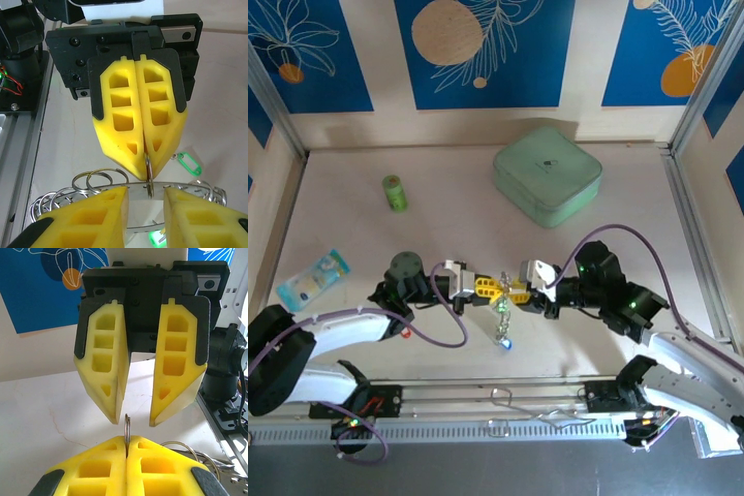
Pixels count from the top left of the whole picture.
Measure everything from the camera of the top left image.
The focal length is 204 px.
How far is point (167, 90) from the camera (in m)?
0.113
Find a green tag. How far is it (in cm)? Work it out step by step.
Position in the image: (189, 164)
Endpoints: (179, 153), (200, 174)
Apparent span = sqrt((200 - 179)^2 + (174 - 153)^2) = 30 px
True span ≈ 4.8 cm
Distance from the camera = focal length * true span / apparent span = 204 * 4.8 / 30 = 32.6 cm
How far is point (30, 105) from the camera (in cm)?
36.7
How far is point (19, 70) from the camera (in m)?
0.366
